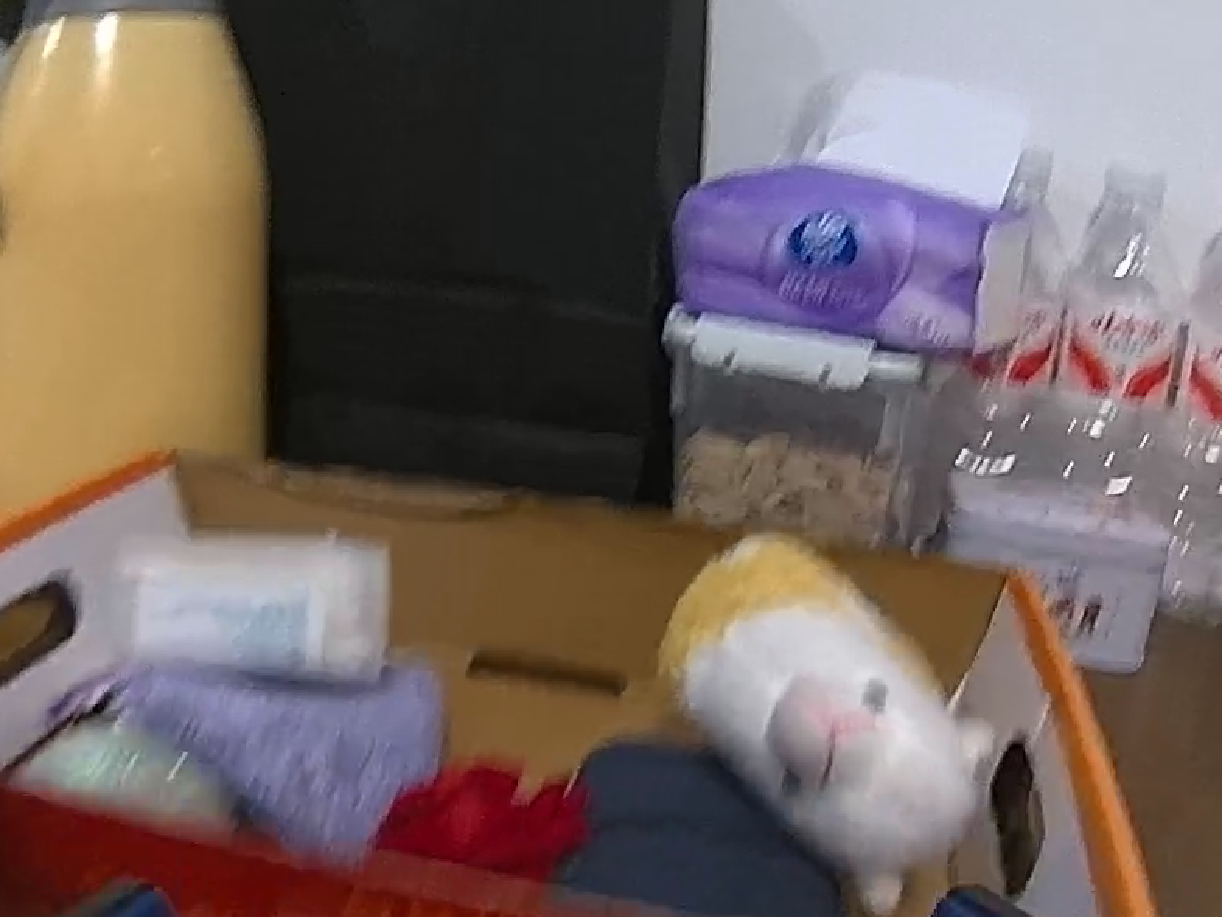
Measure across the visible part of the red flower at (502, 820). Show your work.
Actual size ≈ 4.6 cm
Edge pixels: (396, 800), (587, 836)
Apparent size = √((587 − 396)² + (836 − 800)²) = 194 px
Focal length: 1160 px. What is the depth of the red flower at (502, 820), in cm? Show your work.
Distance from the camera = focal length × actual size / apparent size = 1160 × 4.6 / 194 = 27.5 cm
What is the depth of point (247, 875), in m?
0.207
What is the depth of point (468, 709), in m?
0.405
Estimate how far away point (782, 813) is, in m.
0.275
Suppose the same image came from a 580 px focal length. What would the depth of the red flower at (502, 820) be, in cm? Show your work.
Distance from the camera = focal length × actual size / apparent size = 580 × 4.6 / 194 = 13.8 cm
